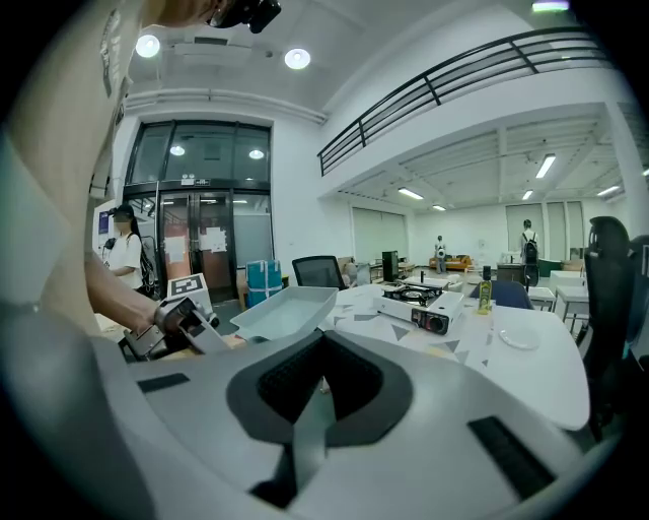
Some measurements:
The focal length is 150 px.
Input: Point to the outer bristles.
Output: Outer bristles not visible
